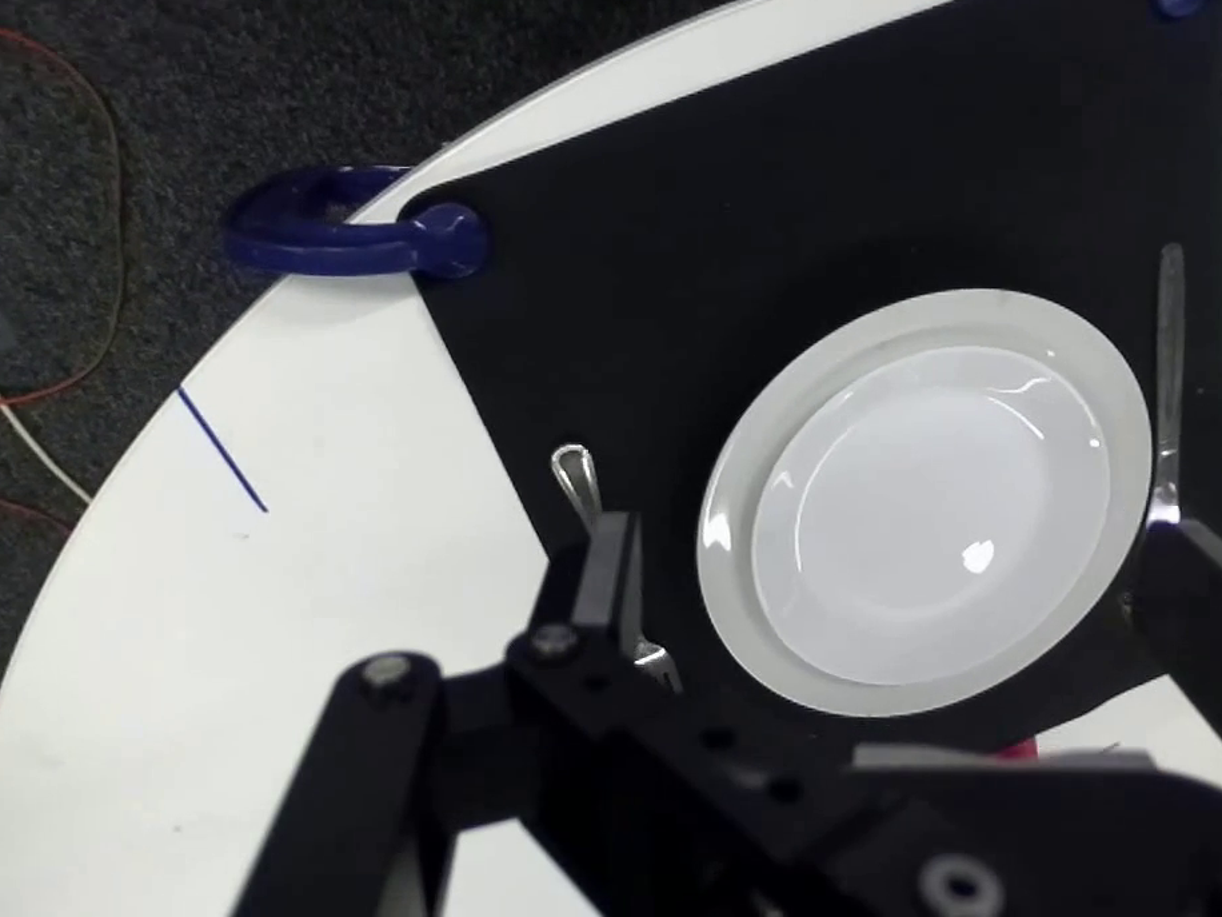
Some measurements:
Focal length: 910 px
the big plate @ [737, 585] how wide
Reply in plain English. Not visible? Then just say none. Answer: The real-world width of the big plate @ [737, 585] is close to 23.8 cm.
